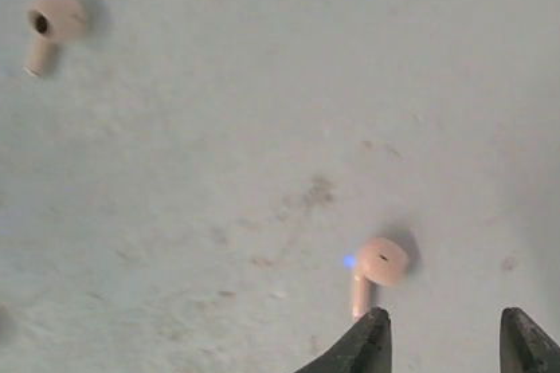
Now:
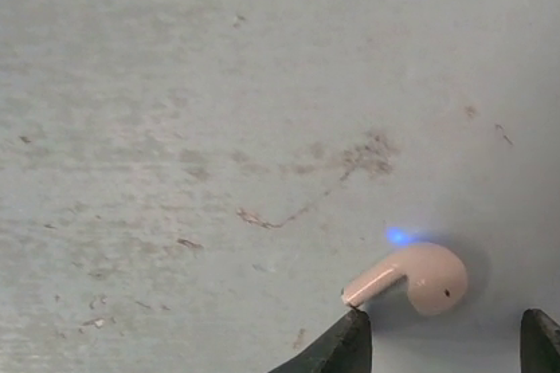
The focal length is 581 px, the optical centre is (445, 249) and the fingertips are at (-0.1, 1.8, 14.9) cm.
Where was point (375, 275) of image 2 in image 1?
[350, 279]
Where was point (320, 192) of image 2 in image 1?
[296, 228]
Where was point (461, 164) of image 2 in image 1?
[375, 179]
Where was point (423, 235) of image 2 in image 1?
[368, 235]
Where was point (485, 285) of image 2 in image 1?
[422, 258]
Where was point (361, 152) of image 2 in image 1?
[313, 192]
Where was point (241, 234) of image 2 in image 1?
[255, 275]
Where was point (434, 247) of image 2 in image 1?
[376, 239]
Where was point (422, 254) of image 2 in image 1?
[369, 245]
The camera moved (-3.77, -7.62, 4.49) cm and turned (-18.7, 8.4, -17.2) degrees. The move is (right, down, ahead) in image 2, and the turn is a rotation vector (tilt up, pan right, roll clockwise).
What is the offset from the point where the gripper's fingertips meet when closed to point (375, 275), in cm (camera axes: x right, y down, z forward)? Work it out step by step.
Match in image 1: (350, 279)
Lens distortion: small
Without the rotation = (350, 279) rotated by (18.7, -8.4, 17.2) degrees = (279, 39)
Shift in y = 39 - 275 = -236 px
Pixels from centre = 39 - 249 = -210 px
Depth = (focal length × move down - pixels from centre × move ahead) / shift = (581 × (-7.62) - (-210) × 4.49) / (-236) = (-4427.22 - (-942.9)) / (-236) = -3484.32 / (-236) = 14.8 cm
Right of the camera = (x - centre x) × depth / focal length = (375 - 445) × 14.8 / 581 = -1.8 cm
Down from the camera = (y - centre y) × depth / focal length = (275 - 249) × 14.8 / 581 = 0.7 cm
From the fingertips = (right, down, depth) - fingertips = (-1.8, 0.7, 14.8) - (-0.1, 1.8, 14.9) = (-1.7, -1.1, -0.1) cm
Between the fingers? maybe
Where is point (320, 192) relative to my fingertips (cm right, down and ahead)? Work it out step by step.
Match in image 1: (296, 228)
Lens distortion: small
Without the rotation = (296, 228) rotated by (18.7, -8.4, 17.2) degrees = (230, -40)
Shift in y = -40 - 192 = -232 px
Pixels from centre = -40 - 249 = -289 px
Depth = (focal length × move down - pixels from centre × move ahead) / shift = (581 × (-7.62) - (-289) × 4.49) / (-232) = (-4427.22 - (-1297.61)) / (-232) = -3129.61 / (-232) = 13.5 cm
Right of the camera = (x - centre x) × depth / focal length = (320 - 445) × 13.5 / 581 = -2.9 cm
Down from the camera = (y - centre y) × depth / focal length = (192 - 249) × 13.5 / 581 = -1.3 cm
From the fingertips = (right, down, depth) - fingertips = (-2.9, -1.3, 13.5) - (-0.1, 1.8, 14.9) = (-2.8, -3.1, -1.4) cm
Between the fingers? no
